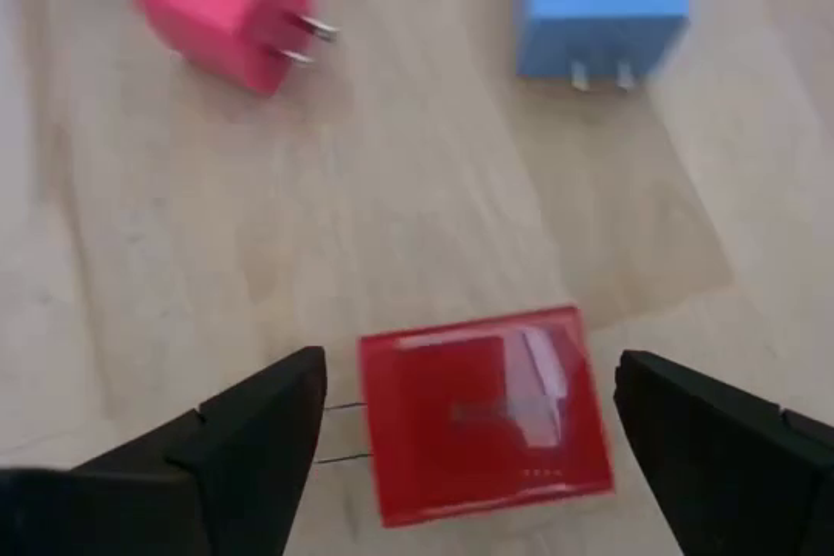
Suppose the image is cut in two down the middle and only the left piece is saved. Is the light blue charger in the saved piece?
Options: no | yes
no
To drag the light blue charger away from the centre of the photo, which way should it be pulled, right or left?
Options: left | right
right
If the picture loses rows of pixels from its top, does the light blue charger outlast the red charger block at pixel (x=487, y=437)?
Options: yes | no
no
